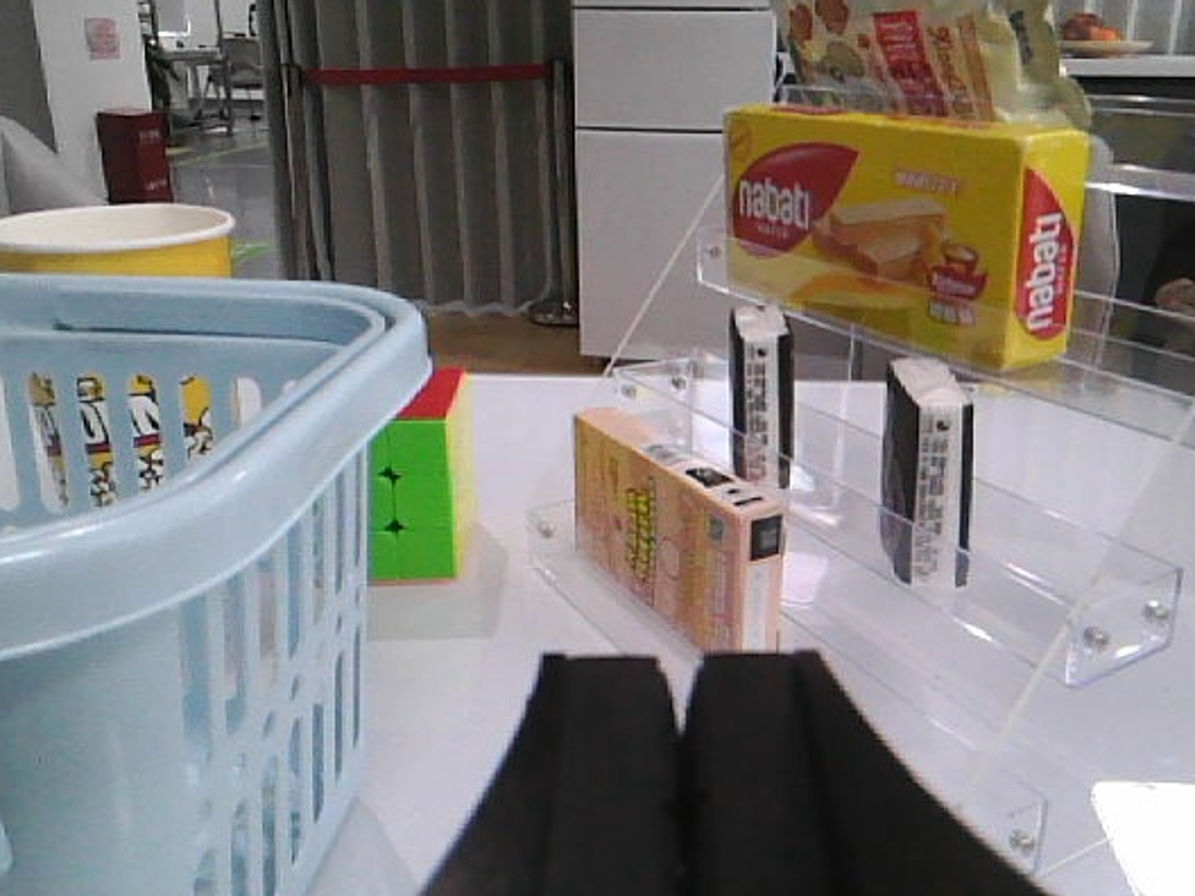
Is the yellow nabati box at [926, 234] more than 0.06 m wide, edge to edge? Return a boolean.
true
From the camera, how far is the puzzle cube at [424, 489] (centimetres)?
The puzzle cube at [424, 489] sits about 56.6 cm away.
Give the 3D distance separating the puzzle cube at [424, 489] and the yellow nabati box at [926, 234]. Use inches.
Around 10.8 in.
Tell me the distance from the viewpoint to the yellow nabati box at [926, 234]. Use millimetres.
463 mm or so.
